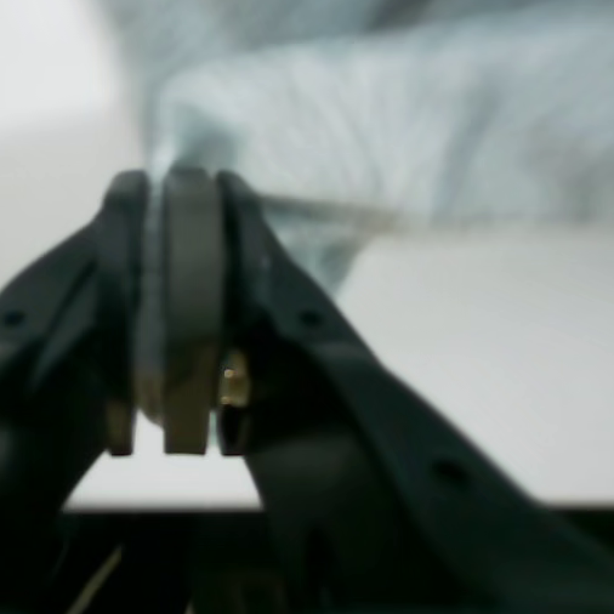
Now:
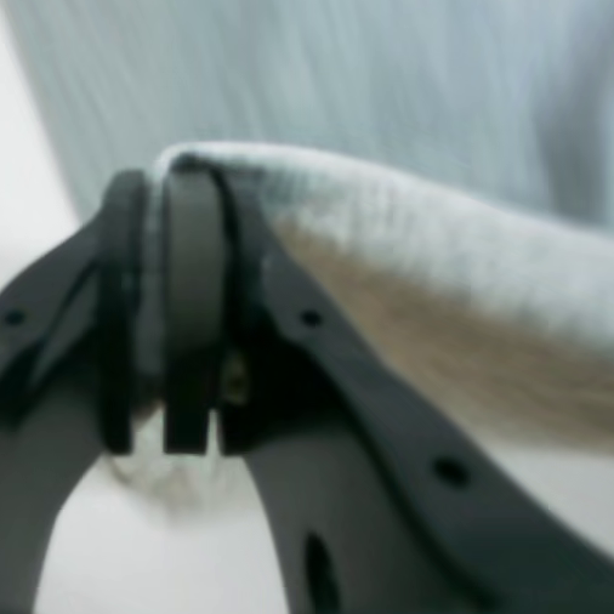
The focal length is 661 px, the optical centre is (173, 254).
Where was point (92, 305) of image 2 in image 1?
on the gripper
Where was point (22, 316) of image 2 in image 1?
on the gripper
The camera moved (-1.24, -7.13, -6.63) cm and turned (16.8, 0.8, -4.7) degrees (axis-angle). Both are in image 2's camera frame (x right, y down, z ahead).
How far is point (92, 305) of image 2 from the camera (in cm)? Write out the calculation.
In image 1: it moves with the camera, so can't triangulate
Estimated depth ≈ 9.1 cm
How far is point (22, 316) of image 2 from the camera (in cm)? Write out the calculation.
In image 1: it moves with the camera, so can't triangulate
Estimated depth ≈ 8.7 cm
